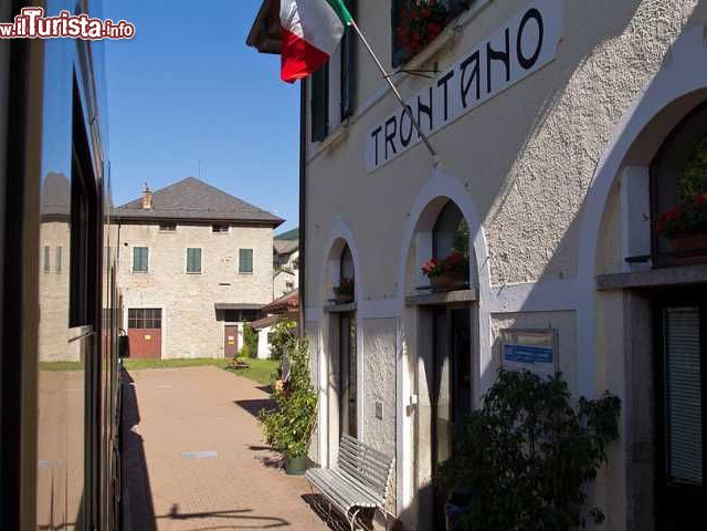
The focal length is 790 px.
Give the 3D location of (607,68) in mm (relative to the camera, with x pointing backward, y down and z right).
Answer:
(-4309, -1085, 1394)

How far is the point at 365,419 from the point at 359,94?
3.65 m

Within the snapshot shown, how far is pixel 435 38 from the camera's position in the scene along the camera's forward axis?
6.51 metres

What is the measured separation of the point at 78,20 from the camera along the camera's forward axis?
1424 mm

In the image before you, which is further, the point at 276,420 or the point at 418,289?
the point at 276,420

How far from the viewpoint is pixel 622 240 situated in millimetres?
4152

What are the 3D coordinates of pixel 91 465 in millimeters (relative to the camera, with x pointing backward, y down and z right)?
(-2379, 599, -788)

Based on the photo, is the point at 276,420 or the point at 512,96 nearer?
the point at 512,96

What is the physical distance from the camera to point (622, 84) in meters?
4.16

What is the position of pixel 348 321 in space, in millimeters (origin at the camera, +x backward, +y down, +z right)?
(-10042, 711, -63)

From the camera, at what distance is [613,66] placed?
425cm

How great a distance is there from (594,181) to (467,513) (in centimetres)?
205

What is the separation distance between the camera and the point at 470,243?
246 inches

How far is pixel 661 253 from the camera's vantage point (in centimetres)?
383

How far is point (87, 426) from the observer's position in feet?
7.49

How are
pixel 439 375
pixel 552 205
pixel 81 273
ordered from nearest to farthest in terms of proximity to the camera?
pixel 81 273 → pixel 552 205 → pixel 439 375

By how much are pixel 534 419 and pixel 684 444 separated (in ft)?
2.66

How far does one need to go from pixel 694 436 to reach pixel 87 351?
3.00 m

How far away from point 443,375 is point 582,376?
2667mm

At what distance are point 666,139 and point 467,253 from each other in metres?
2.61

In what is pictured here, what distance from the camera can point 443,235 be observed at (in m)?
7.10

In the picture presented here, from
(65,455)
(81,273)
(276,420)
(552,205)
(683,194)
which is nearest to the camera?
(65,455)

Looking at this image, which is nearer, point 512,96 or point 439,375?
point 512,96
